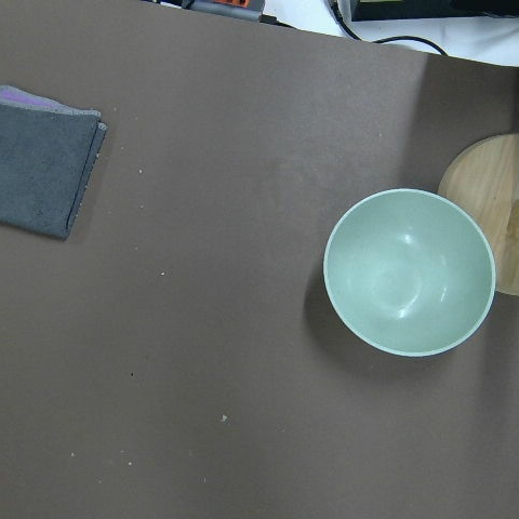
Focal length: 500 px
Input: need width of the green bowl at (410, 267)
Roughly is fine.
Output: about 13 cm
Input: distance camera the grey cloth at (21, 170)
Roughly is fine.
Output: about 47 cm
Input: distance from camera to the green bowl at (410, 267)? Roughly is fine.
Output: about 44 cm
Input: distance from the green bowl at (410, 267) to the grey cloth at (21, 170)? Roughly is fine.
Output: about 37 cm
